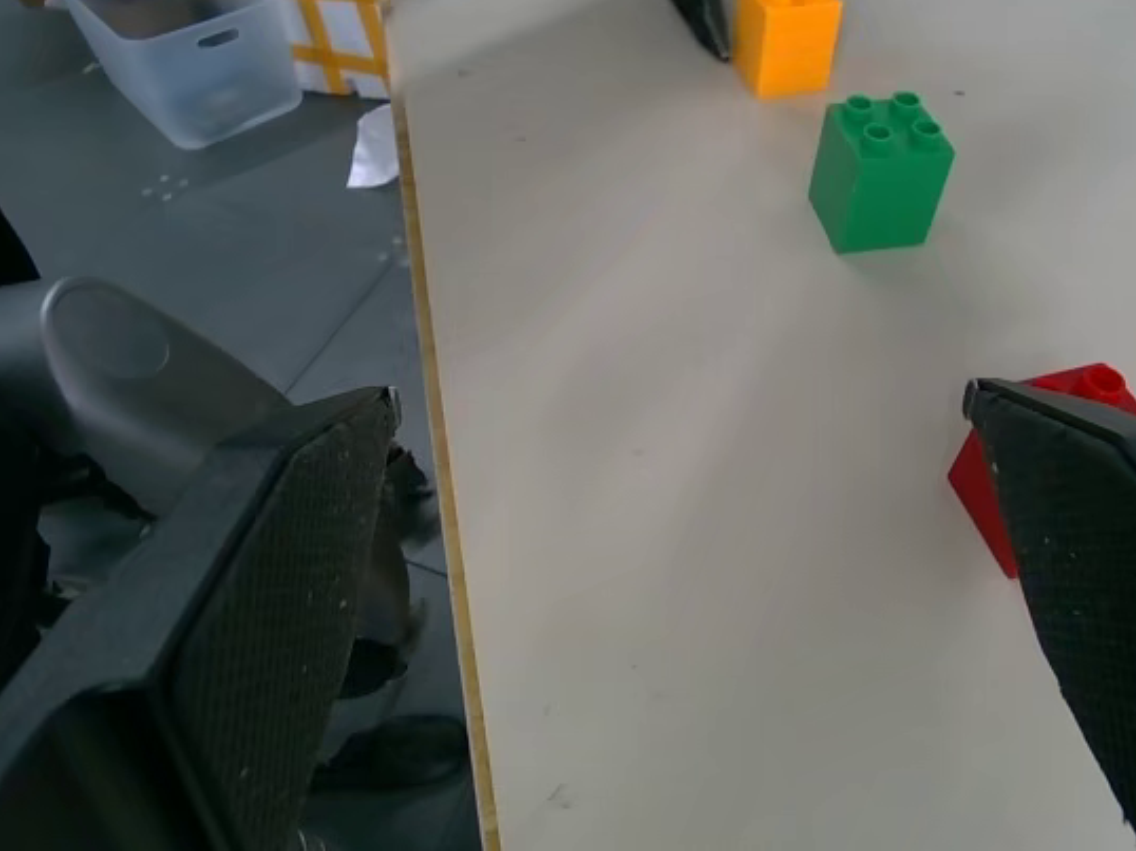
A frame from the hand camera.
> I'm about to grab the green cube at (883, 159). How wide is it?
[A] 4.2 centimeters
[B] 3.0 centimeters
A
> How far is the orange-yellow cube at (790, 11) from me, looking through this camera?
[A] 16.8 centimeters
[B] 30.6 centimeters
B
